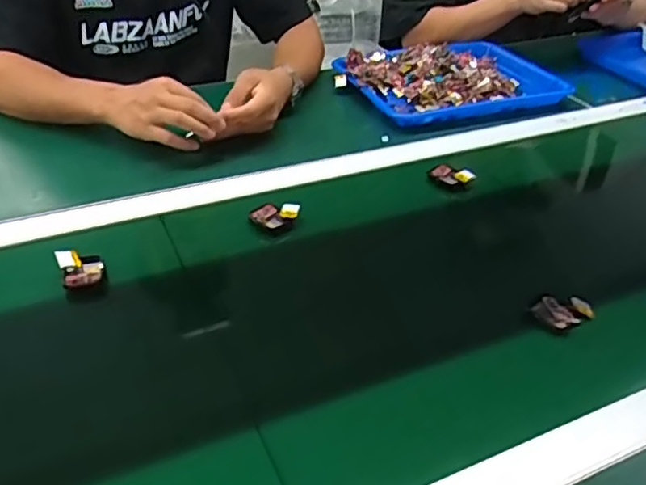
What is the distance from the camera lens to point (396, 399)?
674 mm

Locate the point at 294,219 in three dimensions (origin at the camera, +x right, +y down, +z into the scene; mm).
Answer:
(-31, -25, 660)

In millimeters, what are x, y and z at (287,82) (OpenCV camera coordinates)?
(-49, -222, 840)

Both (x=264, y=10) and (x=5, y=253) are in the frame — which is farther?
(x=264, y=10)

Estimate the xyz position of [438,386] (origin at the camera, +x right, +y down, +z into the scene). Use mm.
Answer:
(130, 162, 678)

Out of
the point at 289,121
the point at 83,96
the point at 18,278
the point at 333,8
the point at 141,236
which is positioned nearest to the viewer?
the point at 18,278

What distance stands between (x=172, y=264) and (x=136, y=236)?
0.157 ft

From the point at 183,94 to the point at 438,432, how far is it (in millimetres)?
490

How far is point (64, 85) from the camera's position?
783 millimetres

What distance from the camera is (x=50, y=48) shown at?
92.1 cm

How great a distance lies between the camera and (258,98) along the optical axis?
2.526 feet

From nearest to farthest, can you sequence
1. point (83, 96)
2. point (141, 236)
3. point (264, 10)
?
point (141, 236)
point (83, 96)
point (264, 10)

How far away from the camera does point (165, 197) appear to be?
71.0 cm

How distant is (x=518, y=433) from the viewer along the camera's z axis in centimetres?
67.7

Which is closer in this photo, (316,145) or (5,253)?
(5,253)

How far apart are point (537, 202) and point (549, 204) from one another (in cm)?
3.1

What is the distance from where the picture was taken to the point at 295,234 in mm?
668

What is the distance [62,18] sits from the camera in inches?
35.62

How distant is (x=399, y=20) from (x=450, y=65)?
10.02 inches

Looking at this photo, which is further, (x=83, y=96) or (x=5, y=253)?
(x=83, y=96)

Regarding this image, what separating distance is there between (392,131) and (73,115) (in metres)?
0.43

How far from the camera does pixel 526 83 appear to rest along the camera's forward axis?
995 mm

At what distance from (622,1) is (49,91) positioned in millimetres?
926
